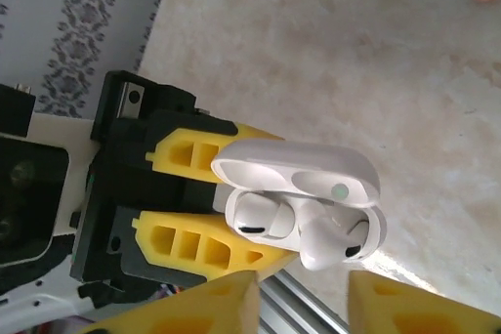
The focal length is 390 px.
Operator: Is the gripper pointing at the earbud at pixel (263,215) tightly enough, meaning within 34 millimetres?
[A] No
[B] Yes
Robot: B
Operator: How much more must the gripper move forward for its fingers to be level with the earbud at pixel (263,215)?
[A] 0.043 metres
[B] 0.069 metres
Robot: A
